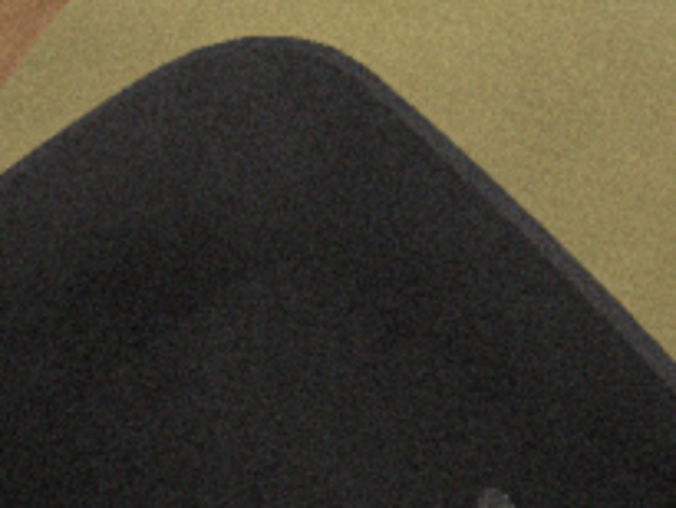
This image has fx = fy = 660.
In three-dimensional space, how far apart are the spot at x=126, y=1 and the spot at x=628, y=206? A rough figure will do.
Around 25 centimetres.

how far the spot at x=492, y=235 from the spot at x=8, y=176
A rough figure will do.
Around 10 centimetres.

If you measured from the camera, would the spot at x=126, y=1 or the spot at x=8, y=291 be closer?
The spot at x=8, y=291.

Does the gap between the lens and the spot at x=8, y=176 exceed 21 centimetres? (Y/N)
N.

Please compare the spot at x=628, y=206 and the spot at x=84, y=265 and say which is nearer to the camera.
The spot at x=84, y=265.

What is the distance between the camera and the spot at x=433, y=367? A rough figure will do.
Around 19 centimetres.

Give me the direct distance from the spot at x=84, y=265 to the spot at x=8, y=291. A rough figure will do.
Around 2 centimetres.

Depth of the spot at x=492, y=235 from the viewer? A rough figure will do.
Around 12 centimetres.

